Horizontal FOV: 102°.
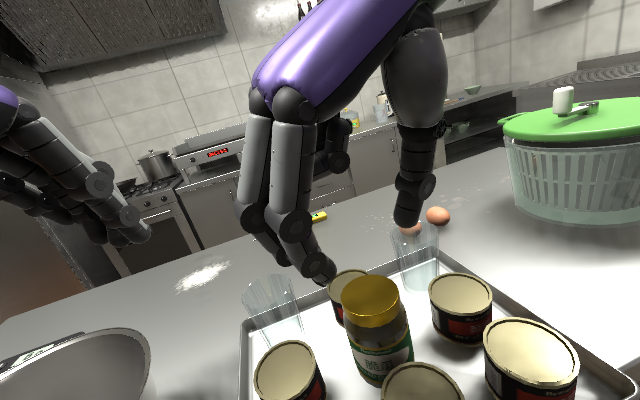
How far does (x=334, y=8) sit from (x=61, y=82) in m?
2.878

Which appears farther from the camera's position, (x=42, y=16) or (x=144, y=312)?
(x=42, y=16)

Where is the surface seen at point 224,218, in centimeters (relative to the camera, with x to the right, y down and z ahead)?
(-73.7, 14.3, 202.3)

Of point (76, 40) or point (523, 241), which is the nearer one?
point (523, 241)

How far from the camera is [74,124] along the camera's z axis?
2142mm

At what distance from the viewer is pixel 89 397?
1.098 ft

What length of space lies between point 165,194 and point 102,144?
0.920 meters

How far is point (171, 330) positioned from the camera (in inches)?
19.30

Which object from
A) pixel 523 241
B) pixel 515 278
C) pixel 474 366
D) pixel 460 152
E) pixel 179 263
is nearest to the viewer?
pixel 474 366

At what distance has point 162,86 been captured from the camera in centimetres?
221.9

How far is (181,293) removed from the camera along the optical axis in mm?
598

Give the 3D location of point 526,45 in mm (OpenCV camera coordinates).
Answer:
(1838, -1375, 2333)

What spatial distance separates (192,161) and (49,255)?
101.9 cm

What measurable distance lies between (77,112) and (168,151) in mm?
760

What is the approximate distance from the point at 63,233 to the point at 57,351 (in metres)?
1.931

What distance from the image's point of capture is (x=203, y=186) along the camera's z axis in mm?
1918

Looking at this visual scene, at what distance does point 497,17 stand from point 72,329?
11.709 feet

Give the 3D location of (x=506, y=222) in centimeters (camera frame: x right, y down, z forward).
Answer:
(37.8, 4.6, 53.2)

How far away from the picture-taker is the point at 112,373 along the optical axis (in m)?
0.339

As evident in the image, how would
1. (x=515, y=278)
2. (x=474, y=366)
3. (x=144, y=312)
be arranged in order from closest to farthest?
(x=474, y=366), (x=515, y=278), (x=144, y=312)

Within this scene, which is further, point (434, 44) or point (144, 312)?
point (144, 312)

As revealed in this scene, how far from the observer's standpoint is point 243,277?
59.3 cm

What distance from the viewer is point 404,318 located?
28.1cm
